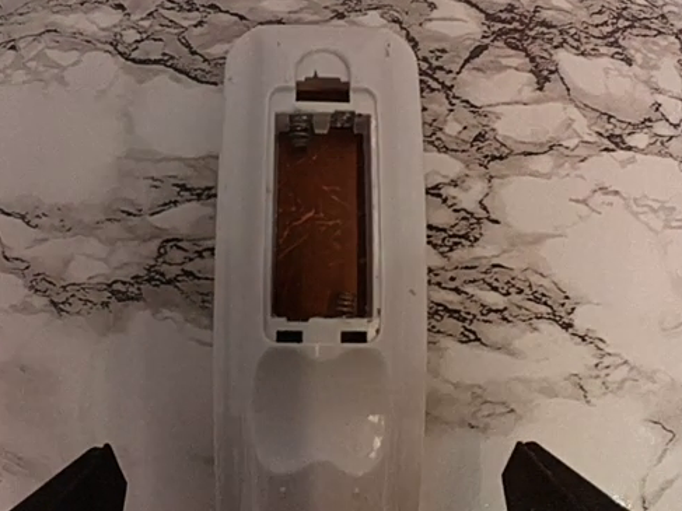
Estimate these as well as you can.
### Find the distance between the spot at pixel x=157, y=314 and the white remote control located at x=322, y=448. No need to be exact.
Best guess: 55mm.

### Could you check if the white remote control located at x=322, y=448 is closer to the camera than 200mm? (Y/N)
Y

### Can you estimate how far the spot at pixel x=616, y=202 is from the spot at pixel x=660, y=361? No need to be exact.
About 53mm, straight-line.

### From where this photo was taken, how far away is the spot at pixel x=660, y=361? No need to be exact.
126mm.

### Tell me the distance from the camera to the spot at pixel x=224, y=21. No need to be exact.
Maybe 126mm.

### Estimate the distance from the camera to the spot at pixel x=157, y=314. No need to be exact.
117mm or so.

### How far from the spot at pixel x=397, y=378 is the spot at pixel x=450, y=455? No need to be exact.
37mm

